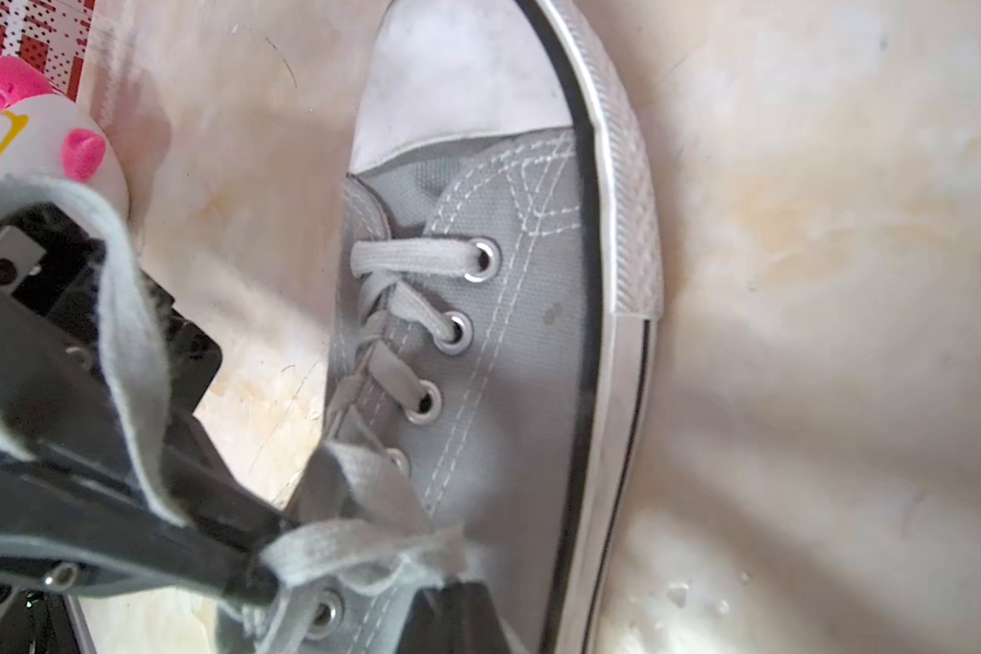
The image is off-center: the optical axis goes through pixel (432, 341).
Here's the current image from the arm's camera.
Q: Using camera axes x right, y up, z backward, what displacement in cm would take the gripper's fingertips to the grey canvas shoe?
A: (1.1, 6.2, -1.8)
Q: What move, in cm along the camera axes (x right, y up, z backward), would bring the gripper's fingertips exactly to the pink-and-white plush toy?
A: (-25.6, 16.6, -22.4)
